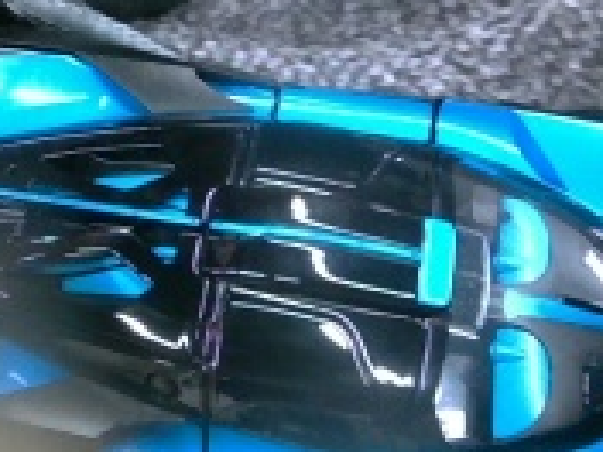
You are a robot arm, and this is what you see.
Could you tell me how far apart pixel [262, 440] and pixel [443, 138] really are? 0.051 m
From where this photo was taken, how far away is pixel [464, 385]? 0.094 m
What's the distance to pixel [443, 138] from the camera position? 0.111 m
